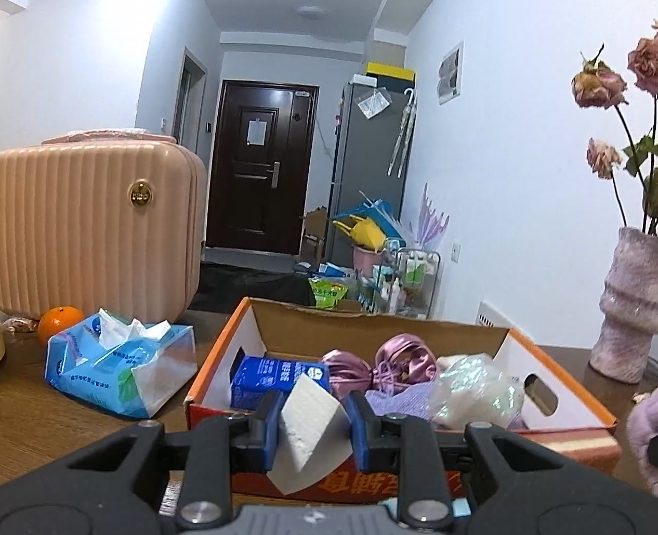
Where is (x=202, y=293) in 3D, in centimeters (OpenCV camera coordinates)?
(-41.7, 8.1, 123.6)

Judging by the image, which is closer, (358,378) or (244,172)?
(358,378)

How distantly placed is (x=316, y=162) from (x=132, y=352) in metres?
4.38

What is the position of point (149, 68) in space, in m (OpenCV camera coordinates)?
(-1.245, -1.449, 2.300)

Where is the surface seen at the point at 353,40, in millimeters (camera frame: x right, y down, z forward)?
(294, -2581, 3867)

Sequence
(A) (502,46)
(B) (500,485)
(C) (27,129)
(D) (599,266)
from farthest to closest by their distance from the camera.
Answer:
(C) (27,129) > (A) (502,46) > (D) (599,266) > (B) (500,485)

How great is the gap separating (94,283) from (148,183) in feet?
0.44

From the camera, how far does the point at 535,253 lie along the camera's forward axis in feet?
3.78

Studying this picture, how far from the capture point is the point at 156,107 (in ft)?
8.51

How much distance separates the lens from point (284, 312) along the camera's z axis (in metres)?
0.43

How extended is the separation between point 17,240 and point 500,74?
5.721ft

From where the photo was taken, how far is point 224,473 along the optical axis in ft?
0.22

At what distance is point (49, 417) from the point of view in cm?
25.0

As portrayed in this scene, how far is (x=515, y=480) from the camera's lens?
0.06 metres

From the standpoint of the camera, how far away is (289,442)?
0.379 ft

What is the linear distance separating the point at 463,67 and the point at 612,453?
2.13m

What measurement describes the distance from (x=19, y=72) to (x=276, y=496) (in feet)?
11.37

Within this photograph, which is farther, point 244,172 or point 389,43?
point 244,172

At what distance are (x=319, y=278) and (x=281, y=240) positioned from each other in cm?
200.8

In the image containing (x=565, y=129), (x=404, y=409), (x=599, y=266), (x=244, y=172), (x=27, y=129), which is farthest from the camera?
(x=244, y=172)

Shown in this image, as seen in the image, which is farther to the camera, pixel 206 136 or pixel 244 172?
pixel 244 172

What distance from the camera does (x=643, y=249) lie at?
44.3 centimetres

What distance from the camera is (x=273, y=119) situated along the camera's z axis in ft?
14.23
